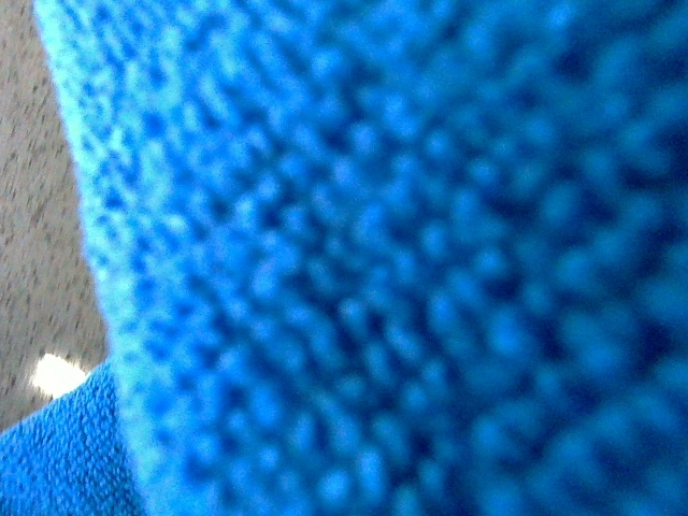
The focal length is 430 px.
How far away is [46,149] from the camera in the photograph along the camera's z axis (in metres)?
0.183

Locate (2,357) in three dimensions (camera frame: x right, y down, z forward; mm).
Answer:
(-143, 39, 177)

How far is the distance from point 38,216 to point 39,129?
39 millimetres

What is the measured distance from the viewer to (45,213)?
7.05 inches

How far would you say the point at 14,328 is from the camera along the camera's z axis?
0.177 meters

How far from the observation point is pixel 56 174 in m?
0.180

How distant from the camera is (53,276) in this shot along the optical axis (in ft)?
0.572

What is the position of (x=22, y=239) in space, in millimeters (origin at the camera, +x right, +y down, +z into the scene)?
(-138, -10, 181)

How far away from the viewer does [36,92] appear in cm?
18.8

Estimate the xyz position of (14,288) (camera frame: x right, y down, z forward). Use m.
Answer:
(-0.139, 0.011, 0.179)

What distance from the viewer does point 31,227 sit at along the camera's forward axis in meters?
0.180

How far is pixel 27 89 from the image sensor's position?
0.622 feet

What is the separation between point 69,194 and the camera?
17.7cm
